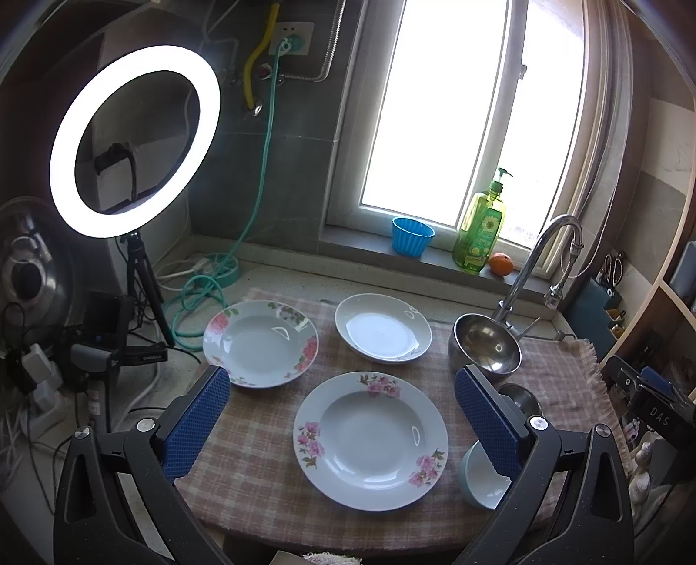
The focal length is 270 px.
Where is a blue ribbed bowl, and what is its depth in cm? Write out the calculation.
Pixel: (412, 236)
Opposite edges: (392, 232), (428, 243)
Apparent span = √((428 - 392)² + (243 - 232)²) = 38 px
True span ≈ 9.1 cm
Depth = focal length · true span / apparent span = 270 · 9.1 / 38 = 64.7 cm
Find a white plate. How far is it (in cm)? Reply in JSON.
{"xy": [370, 444], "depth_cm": 30.7}
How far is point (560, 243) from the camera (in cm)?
66.6
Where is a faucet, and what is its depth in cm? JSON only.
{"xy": [552, 299], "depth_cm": 53.1}
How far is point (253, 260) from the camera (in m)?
0.66
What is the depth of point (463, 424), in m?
0.35
